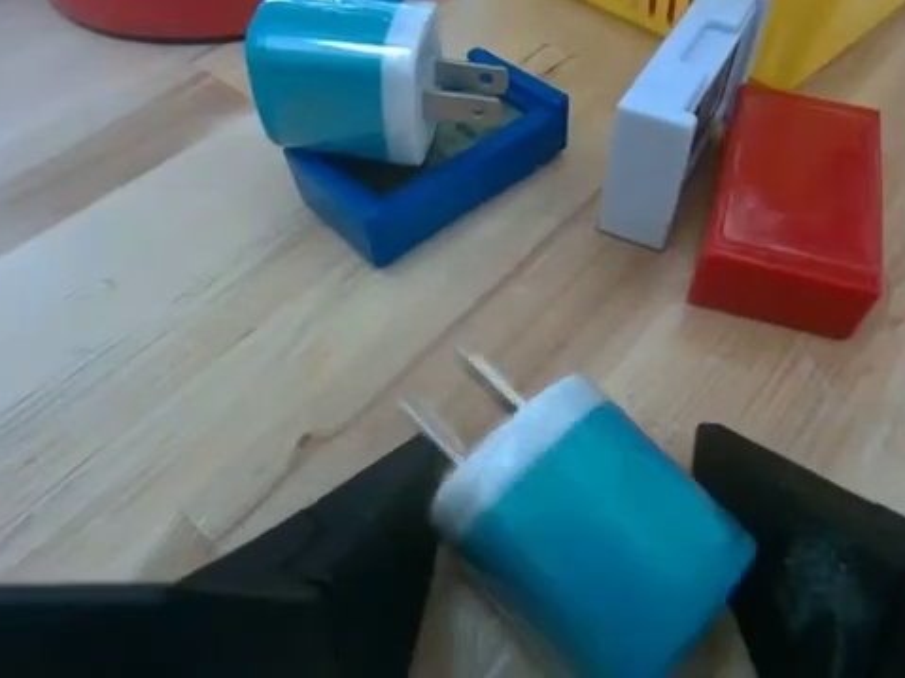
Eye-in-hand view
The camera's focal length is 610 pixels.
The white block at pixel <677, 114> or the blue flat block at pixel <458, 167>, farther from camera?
blue flat block
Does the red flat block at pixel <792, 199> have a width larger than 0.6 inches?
yes
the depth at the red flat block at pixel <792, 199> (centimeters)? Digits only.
12.9
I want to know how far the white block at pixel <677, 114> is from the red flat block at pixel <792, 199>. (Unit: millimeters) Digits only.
33
